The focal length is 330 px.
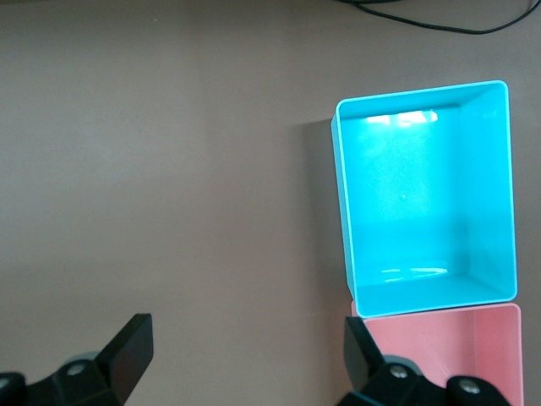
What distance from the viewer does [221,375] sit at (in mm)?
596

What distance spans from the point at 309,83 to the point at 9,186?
550 millimetres

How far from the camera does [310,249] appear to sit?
0.576 meters

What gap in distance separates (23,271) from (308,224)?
0.516 m

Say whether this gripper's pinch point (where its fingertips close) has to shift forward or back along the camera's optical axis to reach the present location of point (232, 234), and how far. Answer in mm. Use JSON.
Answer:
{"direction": "forward", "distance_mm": 409}

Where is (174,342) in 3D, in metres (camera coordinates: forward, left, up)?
(0.590, 0.178, -0.251)

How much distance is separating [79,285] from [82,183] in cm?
18.2

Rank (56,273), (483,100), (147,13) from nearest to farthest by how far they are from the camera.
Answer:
(483,100) → (147,13) → (56,273)

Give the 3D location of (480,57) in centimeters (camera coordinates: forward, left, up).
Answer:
(54.6, -35.0, 24.7)

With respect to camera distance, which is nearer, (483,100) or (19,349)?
(483,100)

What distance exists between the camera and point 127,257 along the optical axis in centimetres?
57.7

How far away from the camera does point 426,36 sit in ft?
1.781

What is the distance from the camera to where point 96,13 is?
21.27 inches

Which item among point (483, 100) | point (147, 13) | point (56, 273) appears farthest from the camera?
point (56, 273)

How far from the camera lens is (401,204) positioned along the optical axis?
570 mm

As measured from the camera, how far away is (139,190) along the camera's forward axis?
1.859 feet

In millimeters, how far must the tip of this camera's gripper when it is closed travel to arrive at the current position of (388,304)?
411

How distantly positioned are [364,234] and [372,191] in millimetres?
77

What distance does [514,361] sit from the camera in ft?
1.681

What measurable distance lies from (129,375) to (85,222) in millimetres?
524

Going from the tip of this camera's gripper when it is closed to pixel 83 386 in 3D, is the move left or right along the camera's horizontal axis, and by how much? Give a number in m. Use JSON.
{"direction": "left", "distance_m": 0.047}

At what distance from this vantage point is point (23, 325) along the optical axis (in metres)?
0.587

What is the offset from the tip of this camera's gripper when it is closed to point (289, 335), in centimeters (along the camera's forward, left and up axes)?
(42.6, -4.1, -17.7)

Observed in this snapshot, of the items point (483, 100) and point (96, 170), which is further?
point (96, 170)

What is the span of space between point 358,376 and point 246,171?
46.5 centimetres

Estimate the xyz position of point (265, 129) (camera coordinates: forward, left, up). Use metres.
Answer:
(0.557, 0.012, 0.127)
